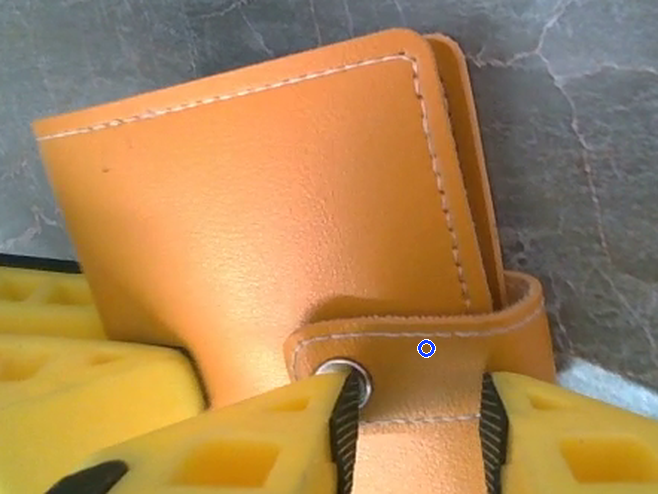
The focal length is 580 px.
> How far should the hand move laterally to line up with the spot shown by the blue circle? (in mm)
right by 1
